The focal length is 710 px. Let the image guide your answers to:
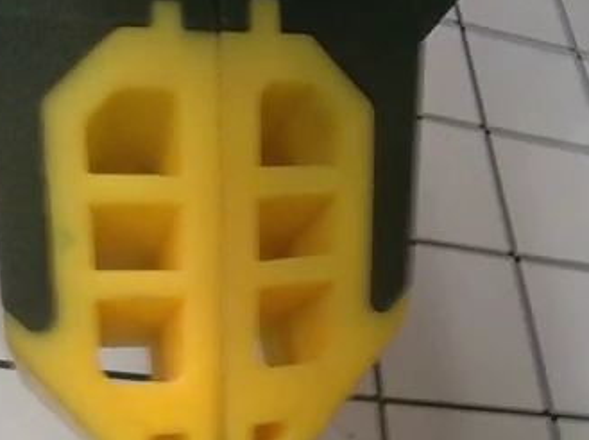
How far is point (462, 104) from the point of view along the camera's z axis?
1.634ft

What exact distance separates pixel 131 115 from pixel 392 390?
11.61 inches

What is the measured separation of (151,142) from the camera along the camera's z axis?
0.090 metres

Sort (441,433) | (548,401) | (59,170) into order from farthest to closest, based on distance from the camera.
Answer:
(548,401) > (441,433) > (59,170)

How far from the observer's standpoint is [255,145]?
0.277ft

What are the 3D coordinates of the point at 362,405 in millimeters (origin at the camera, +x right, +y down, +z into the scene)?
(33, 91, 343)

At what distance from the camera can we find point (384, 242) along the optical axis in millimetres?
90

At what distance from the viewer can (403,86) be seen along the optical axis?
3.58 inches

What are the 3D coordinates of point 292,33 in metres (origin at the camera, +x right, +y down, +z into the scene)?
(0.000, -0.022, 0.086)

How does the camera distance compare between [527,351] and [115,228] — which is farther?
[527,351]

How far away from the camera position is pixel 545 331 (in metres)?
0.410

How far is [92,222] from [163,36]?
22 millimetres

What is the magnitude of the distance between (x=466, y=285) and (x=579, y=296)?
77 millimetres

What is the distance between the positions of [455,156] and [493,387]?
15.7 centimetres

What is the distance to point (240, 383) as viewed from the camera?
0.084m

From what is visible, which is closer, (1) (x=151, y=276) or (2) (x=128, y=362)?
(1) (x=151, y=276)

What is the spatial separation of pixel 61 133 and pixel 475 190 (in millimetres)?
403

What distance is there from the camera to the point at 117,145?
0.088 metres

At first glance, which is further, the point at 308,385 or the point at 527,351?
the point at 527,351

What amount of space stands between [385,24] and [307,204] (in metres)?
0.024

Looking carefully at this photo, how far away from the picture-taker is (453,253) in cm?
42.0

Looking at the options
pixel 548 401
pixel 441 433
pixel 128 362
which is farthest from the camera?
pixel 548 401

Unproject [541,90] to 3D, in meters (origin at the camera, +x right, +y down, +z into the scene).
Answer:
(0.176, -0.091, 0.539)
